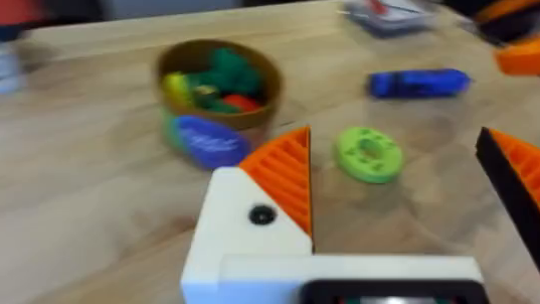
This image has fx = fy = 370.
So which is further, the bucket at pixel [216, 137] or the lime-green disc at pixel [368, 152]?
the lime-green disc
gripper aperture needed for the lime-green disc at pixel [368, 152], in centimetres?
I'd estimate 8.8cm.
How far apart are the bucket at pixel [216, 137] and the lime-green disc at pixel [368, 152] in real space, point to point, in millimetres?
~221mm
